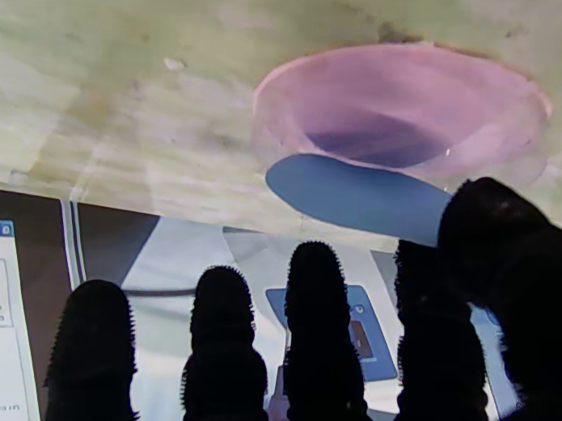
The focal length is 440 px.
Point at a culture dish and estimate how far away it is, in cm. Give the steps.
Pixel: (403, 108)
Edges: (254, 94), (544, 123)
Apparent size = √((544 − 254)² + (123 − 94)²) = 291 px
Real size ≈ 8.5 cm
Distance from the camera = focal length × real size ÷ apparent size = 440 × 8.5 ÷ 291 = 12.9 cm
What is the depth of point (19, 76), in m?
0.133
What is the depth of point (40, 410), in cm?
35.8
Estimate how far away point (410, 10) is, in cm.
8.8
